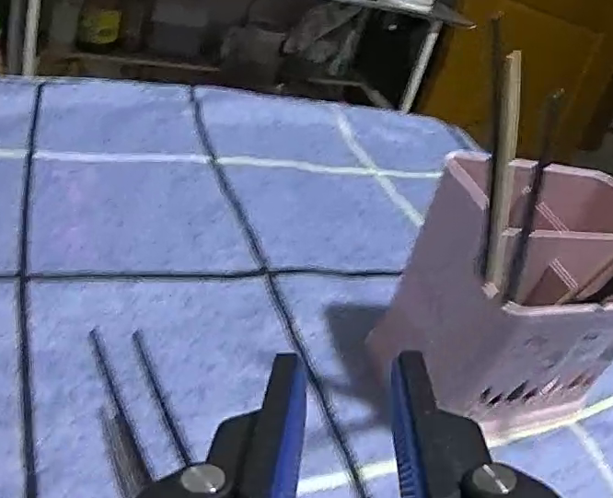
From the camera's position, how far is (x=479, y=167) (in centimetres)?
31.2

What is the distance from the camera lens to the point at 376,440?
305mm

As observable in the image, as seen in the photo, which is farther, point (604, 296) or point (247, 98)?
point (247, 98)

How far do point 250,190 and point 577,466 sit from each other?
329 millimetres

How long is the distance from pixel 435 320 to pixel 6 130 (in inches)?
15.44

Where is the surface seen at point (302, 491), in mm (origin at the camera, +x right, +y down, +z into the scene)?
(-3, 122, 268)

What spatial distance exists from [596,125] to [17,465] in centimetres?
352.3

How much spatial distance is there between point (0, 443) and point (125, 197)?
0.746 feet

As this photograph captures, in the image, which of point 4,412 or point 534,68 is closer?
point 4,412

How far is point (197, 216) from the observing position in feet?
1.386

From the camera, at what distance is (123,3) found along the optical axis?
54.67 inches

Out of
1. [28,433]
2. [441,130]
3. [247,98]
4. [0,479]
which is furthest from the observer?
[441,130]

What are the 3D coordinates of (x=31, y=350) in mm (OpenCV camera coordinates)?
(-153, 57, 287)

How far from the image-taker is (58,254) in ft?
1.149

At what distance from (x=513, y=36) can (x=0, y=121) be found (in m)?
1.570

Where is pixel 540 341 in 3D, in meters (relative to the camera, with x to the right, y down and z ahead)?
(0.121, 0.049, 0.275)

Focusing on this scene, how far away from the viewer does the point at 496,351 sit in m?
0.269

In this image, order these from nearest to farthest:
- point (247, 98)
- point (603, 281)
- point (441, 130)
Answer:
1. point (603, 281)
2. point (247, 98)
3. point (441, 130)

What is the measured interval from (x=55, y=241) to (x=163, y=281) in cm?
8.2

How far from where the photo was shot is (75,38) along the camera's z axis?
1379mm

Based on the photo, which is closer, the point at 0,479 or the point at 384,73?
the point at 0,479

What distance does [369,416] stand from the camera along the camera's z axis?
317 mm

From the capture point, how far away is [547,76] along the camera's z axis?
1.761m
